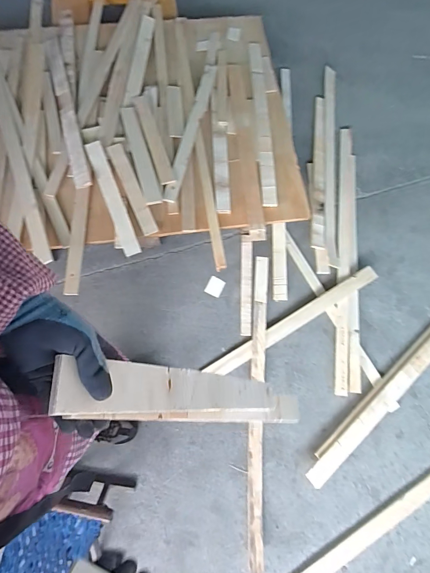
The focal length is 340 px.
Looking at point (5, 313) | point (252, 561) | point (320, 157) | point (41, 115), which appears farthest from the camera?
point (320, 157)

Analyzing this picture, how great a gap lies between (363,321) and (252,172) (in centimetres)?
67.4

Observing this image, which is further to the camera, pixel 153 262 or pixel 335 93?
pixel 335 93

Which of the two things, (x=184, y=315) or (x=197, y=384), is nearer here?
(x=197, y=384)

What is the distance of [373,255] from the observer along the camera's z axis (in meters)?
1.296

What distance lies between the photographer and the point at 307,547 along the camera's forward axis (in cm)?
101.2

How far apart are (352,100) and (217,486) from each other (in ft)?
5.436

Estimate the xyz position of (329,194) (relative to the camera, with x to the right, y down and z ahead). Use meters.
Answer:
(0.459, -0.369, 1.347)

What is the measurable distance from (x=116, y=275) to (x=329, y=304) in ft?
2.553

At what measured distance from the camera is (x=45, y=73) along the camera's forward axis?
1193 millimetres

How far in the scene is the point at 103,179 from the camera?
108.4cm

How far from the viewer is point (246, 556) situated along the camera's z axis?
38.89 inches

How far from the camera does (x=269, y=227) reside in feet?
4.149

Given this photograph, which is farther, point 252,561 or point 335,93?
point 335,93

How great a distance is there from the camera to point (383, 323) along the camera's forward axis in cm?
122.0

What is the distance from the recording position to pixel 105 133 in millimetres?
1132

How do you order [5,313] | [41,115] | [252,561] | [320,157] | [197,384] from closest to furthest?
[5,313], [197,384], [252,561], [41,115], [320,157]

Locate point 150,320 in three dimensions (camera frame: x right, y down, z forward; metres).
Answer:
(-0.231, 0.123, 1.195)

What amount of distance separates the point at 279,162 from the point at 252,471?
104.7cm

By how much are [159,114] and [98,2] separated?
2.258 ft

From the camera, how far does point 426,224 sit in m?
1.366

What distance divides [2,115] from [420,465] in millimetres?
1817

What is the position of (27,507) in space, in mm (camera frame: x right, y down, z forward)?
(-198, 234, 354)
